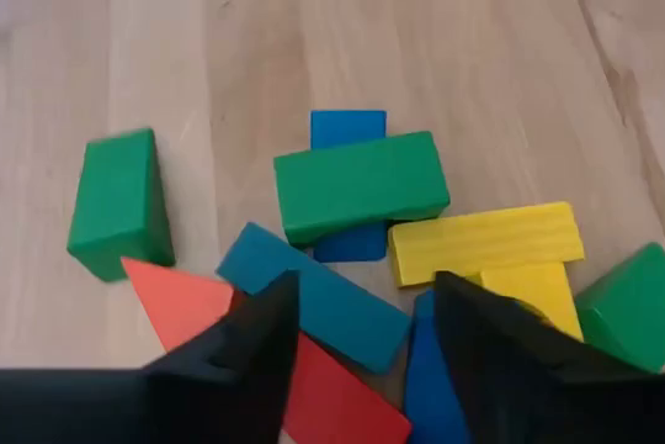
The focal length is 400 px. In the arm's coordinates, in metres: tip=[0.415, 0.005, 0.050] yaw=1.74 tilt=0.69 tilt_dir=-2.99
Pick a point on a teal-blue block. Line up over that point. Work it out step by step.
Teal-blue block: pixel (317, 300)
Where the gripper would land: (358, 313)
Gap right in the image ~ -0.014 m
Gap up in the image ~ 0.004 m
Image right, in the arm's axes = (cos(yaw), sin(yaw)) = (cos(1.74), sin(1.74)) = (-0.168, 0.986)
Image up, in the arm's axes = (-sin(yaw), cos(yaw)) = (-0.986, -0.168)
Move = gap right * image right + gap up * image up = -0.014 * (-0.168, 0.986) + 0.004 * (-0.986, -0.168) = (-0.002, -0.014) m
New position = tip + move = (0.415, 0.005) + (-0.002, -0.014) = (0.413, -0.009) m
Length of the move = sqrt((-0.002)**2 + (-0.014)**2) = 0.014 m
Lined up before the move (within 0.02 m)? 0.014 < 0.02, so yes
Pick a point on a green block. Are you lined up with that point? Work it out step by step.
Green block: pixel (361, 185)
Where the gripper would land: (358, 313)
Gap right in the image ~ 0.001 m
Gap up in the image ~ 0.041 m
Image right, in the arm's axes = (cos(yaw), sin(yaw)) = (cos(1.74), sin(1.74)) = (-0.168, 0.986)
Image up, in the arm's axes = (-sin(yaw), cos(yaw)) = (-0.986, -0.168)
Move = gap right * image right + gap up * image up = 0.001 * (-0.168, 0.986) + 0.041 * (-0.986, -0.168) = (-0.041, -0.006) m
New position = tip + move = (0.415, 0.005) + (-0.041, -0.006) = (0.374, -0.001) m
Length of the move = sqrt((-0.041)**2 + (-0.006)**2) = 0.041 m
Lined up (within 0.02 m)? 0.041 >= 0.02, so no
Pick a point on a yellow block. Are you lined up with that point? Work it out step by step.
Yellow block: pixel (488, 241)
Where the gripper would land: (358, 313)
Gap right in the image ~ 0.050 m
Gap up in the image ~ 0.026 m
Image right, in the arm's axes = (cos(yaw), sin(yaw)) = (cos(1.74), sin(1.74)) = (-0.168, 0.986)
Image up, in the arm's axes = (-sin(yaw), cos(yaw)) = (-0.986, -0.168)
Move = gap right * image right + gap up * image up = 0.050 * (-0.168, 0.986) + 0.026 * (-0.986, -0.168) = (-0.034, 0.045) m
New position = tip + move = (0.415, 0.005) + (-0.034, 0.045) = (0.381, 0.050) m
Length of the move = sqrt((-0.034)**2 + 0.045**2) = 0.056 m
Lined up (within 0.02 m)? 0.056 >= 0.02, so no
